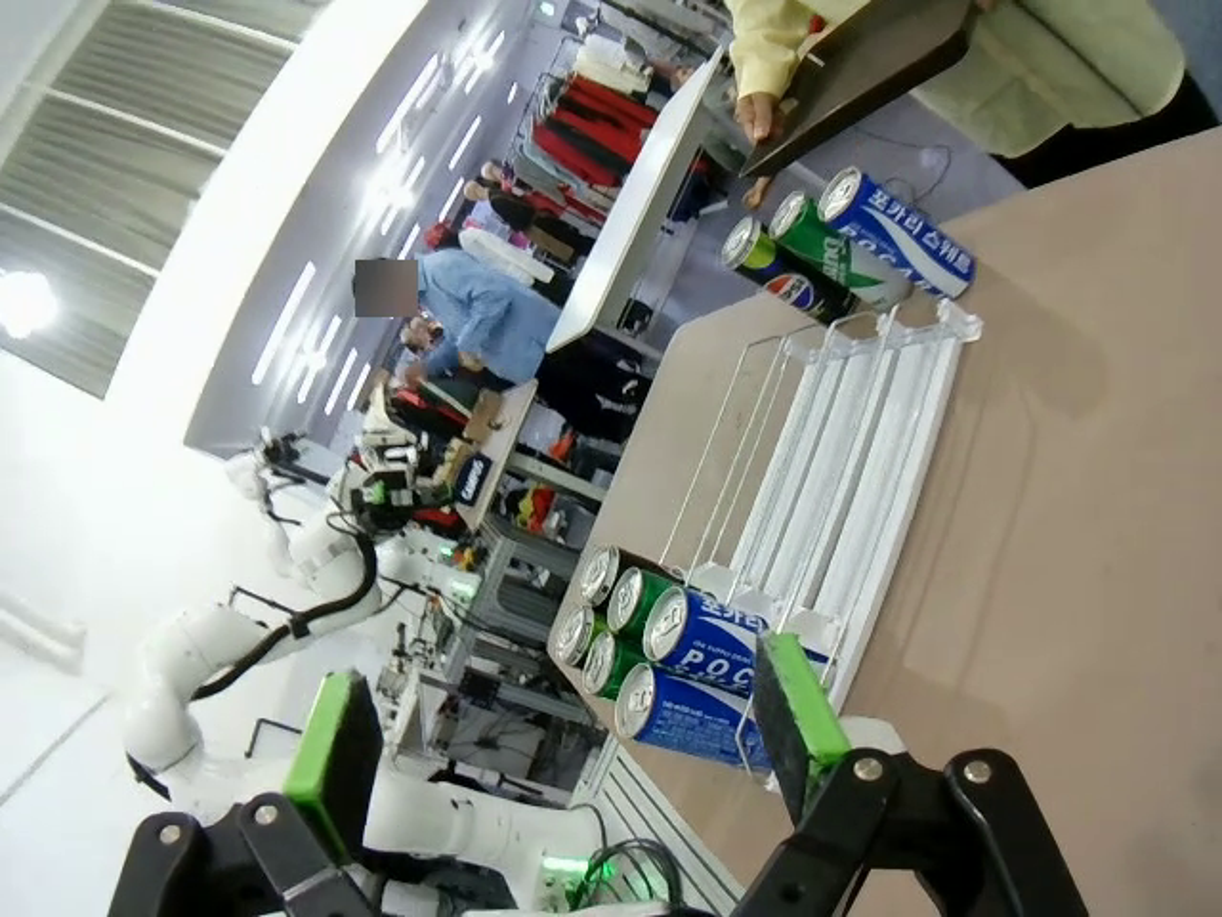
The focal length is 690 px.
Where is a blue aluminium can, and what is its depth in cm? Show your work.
Location: (697, 639)
Opposite edges: (691, 676), (717, 602)
Span in pixels = sqrt((717 - 691)^2 + (676 - 602)^2) = 78 px
True span ≈ 5.2 cm
Depth = focal length * true span / span in pixels = 690 * 5.2 / 78 = 46.0 cm
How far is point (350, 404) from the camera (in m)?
5.733
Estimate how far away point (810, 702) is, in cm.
11.5
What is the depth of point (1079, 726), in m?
0.287
